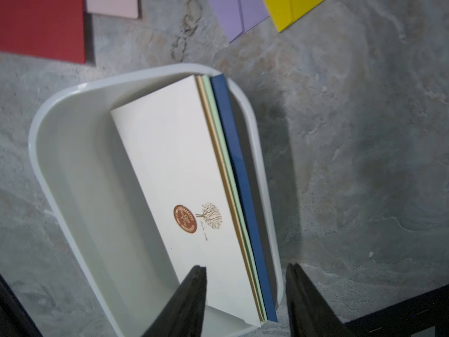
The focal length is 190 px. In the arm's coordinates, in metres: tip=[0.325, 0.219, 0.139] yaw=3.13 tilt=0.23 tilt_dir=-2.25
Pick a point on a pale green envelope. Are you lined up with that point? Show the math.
Pale green envelope: pixel (206, 81)
Where the gripper would land: (232, 209)
Offset right in the picture: about -0.017 m
Offset up in the picture: about 0.092 m
Picture right, in the arm's axes = (cos(yaw), sin(yaw)) = (cos(3.13), sin(3.13)) = (-1.000, 0.012)
Picture up, in the arm's axes = (-sin(yaw), cos(yaw)) = (-0.012, -1.000)
Move = offset right * picture right + offset up * picture up = -0.017 * (-1.000, 0.012) + 0.092 * (-0.012, -1.000) = (0.016, -0.092) m
Target = tip + move = (0.325, 0.219) + (0.016, -0.092) = (0.341, 0.127) m
Length of the move = sqrt(0.016^2 + (-0.092)^2) = 0.093 m
Lined up (within 0.02 m)? 0.093 >= 0.02, so no
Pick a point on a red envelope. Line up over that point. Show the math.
Red envelope: pixel (38, 28)
Where the gripper would land: (232, 209)
Offset right in the picture: about -0.161 m
Offset up in the picture: about 0.135 m
Picture right, in the arm's axes = (cos(yaw), sin(yaw)) = (cos(3.13), sin(3.13)) = (-1.000, 0.012)
Picture up, in the arm's axes = (-sin(yaw), cos(yaw)) = (-0.012, -1.000)
Move = offset right * picture right + offset up * picture up = -0.161 * (-1.000, 0.012) + 0.135 * (-0.012, -1.000) = (0.159, -0.137) m
Target = tip + move = (0.325, 0.219) + (0.159, -0.137) = (0.484, 0.082) m
Length of the move = sqrt(0.159^2 + (-0.137)^2) = 0.210 m
Already lined up (within 0.02 m)? 0.210 >= 0.02, so no
